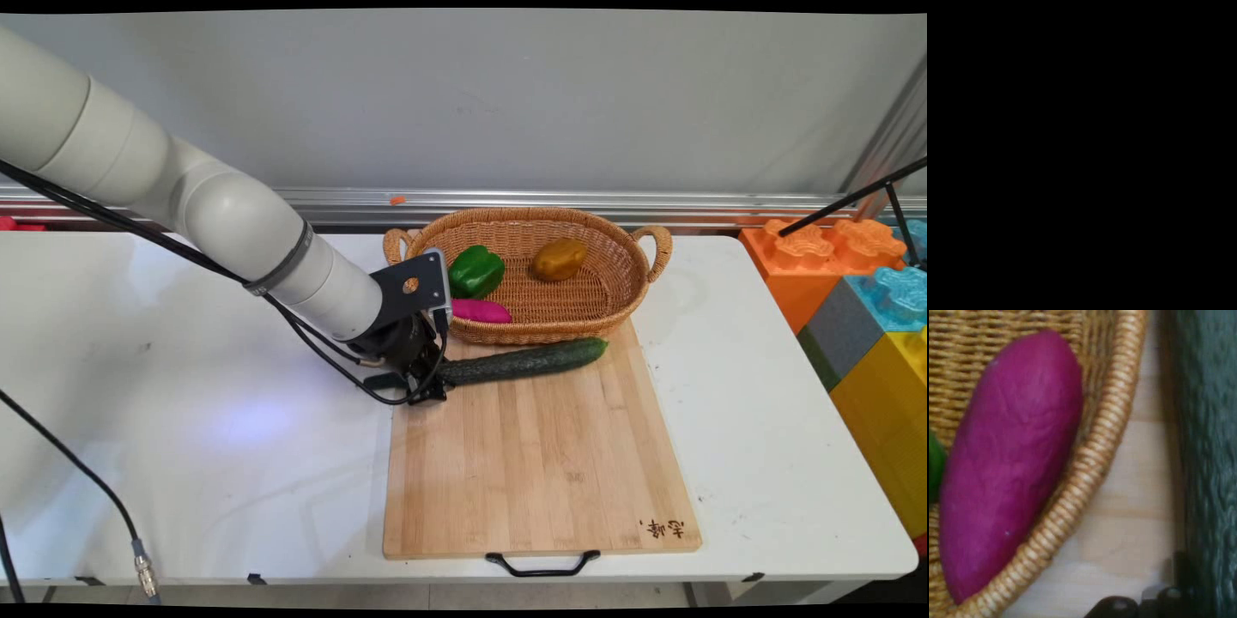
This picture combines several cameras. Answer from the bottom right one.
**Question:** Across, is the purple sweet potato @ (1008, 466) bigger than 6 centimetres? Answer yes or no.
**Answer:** no

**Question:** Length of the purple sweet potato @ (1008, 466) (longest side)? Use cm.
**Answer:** 11.3 centimetres end to end.

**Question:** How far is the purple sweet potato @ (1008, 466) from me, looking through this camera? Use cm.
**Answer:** The purple sweet potato @ (1008, 466) sits about 18.5 centimetres away.

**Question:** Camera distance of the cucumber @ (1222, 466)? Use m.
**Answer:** About 0.167 metres from the camera.

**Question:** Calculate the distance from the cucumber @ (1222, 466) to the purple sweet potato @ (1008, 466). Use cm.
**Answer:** 8.2 centimetres

